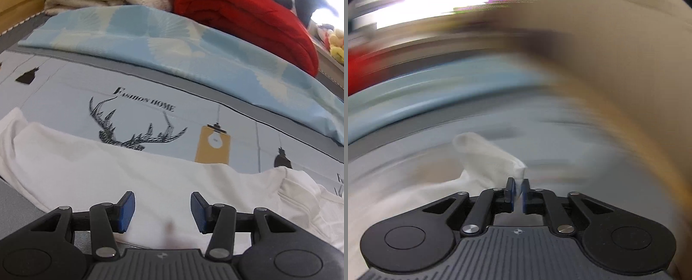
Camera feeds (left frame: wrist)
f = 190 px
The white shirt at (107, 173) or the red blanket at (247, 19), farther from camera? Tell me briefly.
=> The red blanket is deeper.
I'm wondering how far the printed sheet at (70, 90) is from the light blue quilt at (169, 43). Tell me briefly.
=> My estimate is 28.7 cm.
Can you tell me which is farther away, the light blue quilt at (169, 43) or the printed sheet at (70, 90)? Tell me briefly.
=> Probably the light blue quilt.
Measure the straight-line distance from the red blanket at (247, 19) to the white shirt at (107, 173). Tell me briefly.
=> Roughly 57.6 cm in a straight line.
